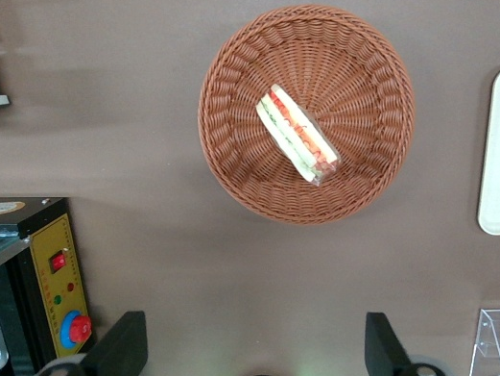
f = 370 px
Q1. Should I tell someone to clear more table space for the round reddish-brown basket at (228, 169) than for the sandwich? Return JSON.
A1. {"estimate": "yes"}

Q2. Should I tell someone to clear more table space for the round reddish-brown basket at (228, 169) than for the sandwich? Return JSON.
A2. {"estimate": "yes"}

